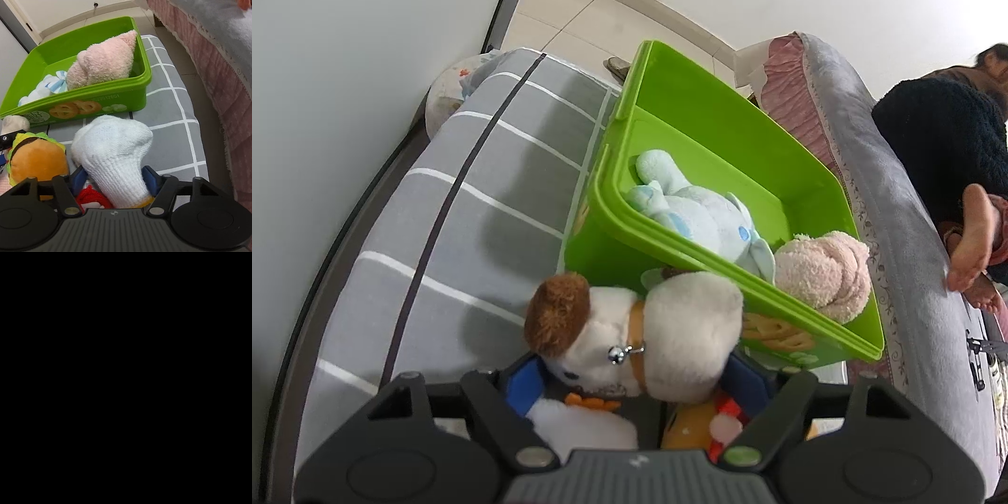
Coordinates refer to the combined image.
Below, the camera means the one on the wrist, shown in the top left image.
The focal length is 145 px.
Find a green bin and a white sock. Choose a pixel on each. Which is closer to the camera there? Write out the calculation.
Green bin: at (82, 103), depth ≈ 17.6 cm
White sock: at (113, 155), depth ≈ 12.6 cm
Comparison: 12.6 < 17.6
Answer: white sock
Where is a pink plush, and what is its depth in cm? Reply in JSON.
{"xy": [103, 66], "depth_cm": 15.4}
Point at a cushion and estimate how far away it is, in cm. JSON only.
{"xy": [171, 108], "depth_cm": 18.2}
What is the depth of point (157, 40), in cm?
25.7
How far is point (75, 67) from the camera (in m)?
0.17
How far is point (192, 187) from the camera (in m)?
0.07
